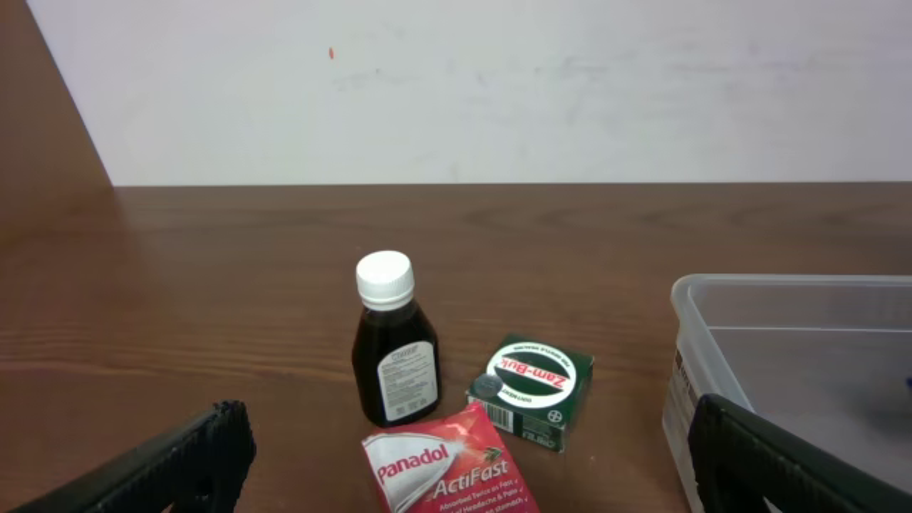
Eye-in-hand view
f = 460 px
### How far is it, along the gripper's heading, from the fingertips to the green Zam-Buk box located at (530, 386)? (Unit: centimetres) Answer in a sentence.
The forward distance from the fingertips along the gripper's axis to the green Zam-Buk box located at (530, 386) is 14.8 cm.

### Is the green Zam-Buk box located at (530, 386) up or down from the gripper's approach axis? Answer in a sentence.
To aim directly at the green Zam-Buk box located at (530, 386), the end effector must shift, in its own frame, down.

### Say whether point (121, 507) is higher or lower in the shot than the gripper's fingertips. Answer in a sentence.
In the shot, point (121, 507) appears lower than the gripper's fingertips.

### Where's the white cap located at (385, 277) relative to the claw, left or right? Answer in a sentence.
To reach the white cap located at (385, 277), the hand has to go left.

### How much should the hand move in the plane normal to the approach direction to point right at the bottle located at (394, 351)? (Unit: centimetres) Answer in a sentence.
The alignment correction needed for the bottle located at (394, 351) in the end effector's frame is 3.7 cm left and 8.8 cm down.

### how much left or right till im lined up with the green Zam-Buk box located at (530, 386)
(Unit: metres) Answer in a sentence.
Measured sideways from the fingers, the position of the green Zam-Buk box located at (530, 386) is 0.043 m right.

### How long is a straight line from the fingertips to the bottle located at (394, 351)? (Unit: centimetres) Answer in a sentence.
The bottle located at (394, 351) lies roughly 16.7 cm from the fingertips.

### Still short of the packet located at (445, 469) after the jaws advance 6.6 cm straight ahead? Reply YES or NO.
YES

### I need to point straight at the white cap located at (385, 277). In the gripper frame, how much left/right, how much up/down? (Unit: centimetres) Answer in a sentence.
To center the white cap located at (385, 277) on the tool axis, the gripper moves 3.9 cm left and 4.4 cm down.

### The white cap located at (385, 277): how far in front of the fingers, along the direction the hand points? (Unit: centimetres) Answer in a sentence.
Ignoring sideways offset, the white cap located at (385, 277) is ahead of the fingertips along the gripper's axis by 14.3 cm.

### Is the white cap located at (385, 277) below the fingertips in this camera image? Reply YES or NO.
NO.

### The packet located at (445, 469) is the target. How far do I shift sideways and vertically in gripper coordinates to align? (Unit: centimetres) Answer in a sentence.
The sideways and vertical offset from the gripper's axis to the packet located at (445, 469) is 0.7 cm left and 12.1 cm down.

